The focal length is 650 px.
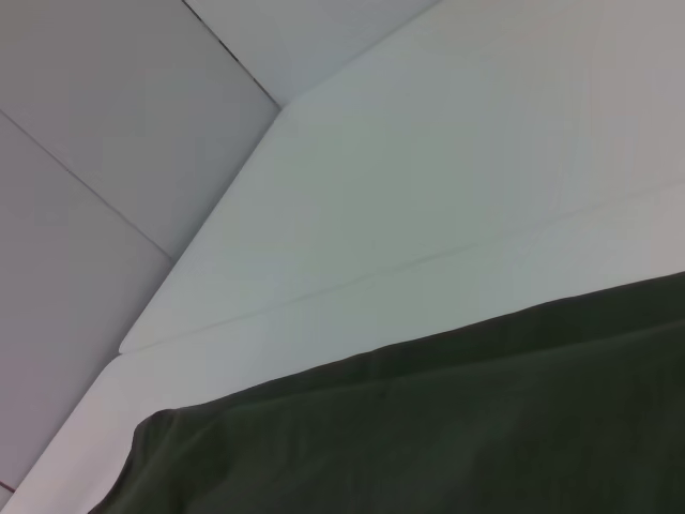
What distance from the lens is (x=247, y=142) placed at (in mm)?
1204

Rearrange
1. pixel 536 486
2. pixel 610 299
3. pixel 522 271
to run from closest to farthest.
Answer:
pixel 536 486 < pixel 610 299 < pixel 522 271

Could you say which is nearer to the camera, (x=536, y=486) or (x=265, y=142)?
(x=536, y=486)

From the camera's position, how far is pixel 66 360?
0.886m

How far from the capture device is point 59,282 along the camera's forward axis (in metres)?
0.902

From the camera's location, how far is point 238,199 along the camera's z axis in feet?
3.407

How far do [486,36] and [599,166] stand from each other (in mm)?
381

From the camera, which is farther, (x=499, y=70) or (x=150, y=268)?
(x=150, y=268)

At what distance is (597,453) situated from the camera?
279mm

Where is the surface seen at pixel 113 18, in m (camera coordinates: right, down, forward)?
(-0.379, -0.387, 1.056)

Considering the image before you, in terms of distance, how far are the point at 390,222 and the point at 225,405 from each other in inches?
8.62

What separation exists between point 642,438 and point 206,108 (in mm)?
1014

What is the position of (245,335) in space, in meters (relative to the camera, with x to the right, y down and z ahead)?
(-0.103, 0.077, 0.646)

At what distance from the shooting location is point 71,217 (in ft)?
3.066

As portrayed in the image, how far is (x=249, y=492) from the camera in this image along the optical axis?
1.453 ft

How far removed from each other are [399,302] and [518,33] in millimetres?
370

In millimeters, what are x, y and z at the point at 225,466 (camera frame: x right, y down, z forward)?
(-93, 156, 489)

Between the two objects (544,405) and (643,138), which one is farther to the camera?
(643,138)

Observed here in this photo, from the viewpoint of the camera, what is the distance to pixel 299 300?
0.615 meters

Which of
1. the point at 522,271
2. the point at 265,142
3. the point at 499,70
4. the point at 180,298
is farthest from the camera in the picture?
the point at 265,142

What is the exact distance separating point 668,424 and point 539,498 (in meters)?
0.062

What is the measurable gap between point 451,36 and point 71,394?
2.275ft

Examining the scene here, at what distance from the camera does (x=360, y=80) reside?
3.345 feet
